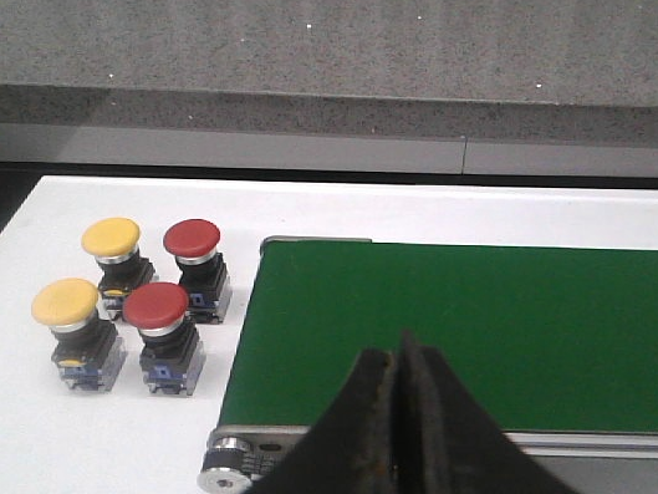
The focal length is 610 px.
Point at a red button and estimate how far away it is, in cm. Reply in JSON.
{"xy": [189, 238], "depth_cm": 43.2}
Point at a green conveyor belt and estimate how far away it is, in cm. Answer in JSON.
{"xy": [562, 337], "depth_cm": 37.6}
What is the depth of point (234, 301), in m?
0.49
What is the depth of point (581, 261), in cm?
42.7
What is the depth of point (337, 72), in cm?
57.5
